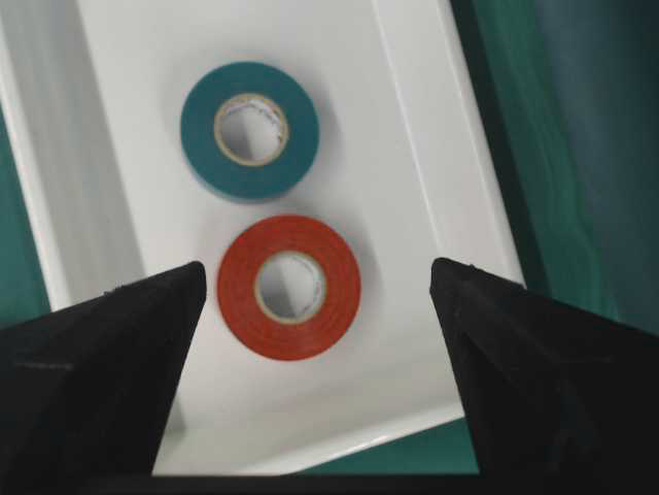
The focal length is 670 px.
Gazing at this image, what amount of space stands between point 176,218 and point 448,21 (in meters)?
0.170

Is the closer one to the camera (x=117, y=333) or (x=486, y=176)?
(x=117, y=333)

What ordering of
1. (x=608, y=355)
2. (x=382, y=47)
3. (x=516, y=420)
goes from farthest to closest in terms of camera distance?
(x=382, y=47) → (x=516, y=420) → (x=608, y=355)

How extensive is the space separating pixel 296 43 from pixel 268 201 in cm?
9.0

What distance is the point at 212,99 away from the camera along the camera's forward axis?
0.334 meters

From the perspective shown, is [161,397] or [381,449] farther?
[381,449]

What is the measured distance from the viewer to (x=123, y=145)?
34.2 centimetres

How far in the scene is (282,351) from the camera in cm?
33.2

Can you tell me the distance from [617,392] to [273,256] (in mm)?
261

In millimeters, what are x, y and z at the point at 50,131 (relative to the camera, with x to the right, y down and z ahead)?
(-130, -59, 316)

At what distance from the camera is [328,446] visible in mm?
311

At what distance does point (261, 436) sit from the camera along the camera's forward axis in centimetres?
33.2

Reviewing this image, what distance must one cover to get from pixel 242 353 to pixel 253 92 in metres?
0.134

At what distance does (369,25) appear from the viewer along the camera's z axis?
0.376 m

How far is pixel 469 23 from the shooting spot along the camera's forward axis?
38.4cm

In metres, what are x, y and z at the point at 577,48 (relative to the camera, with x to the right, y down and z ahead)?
(0.147, -0.121, 0.389)

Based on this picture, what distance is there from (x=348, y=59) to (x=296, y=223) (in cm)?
10.3

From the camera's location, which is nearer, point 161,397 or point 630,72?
point 161,397

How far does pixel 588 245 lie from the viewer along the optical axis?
389mm

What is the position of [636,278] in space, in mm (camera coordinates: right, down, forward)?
(180, 13, 387)

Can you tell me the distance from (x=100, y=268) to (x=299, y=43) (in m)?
0.160

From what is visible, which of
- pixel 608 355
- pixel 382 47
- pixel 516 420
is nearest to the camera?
pixel 608 355

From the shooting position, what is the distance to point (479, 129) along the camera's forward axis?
13.00 inches
